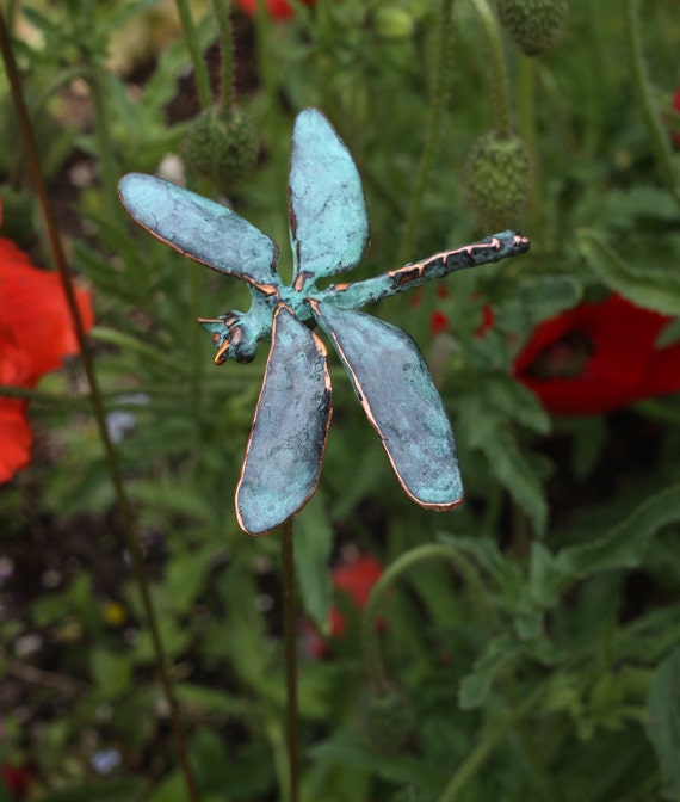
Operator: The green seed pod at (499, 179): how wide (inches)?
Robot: 0.7in.
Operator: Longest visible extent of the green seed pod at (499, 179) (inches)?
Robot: 1.1in.
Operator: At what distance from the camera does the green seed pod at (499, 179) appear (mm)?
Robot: 521mm.
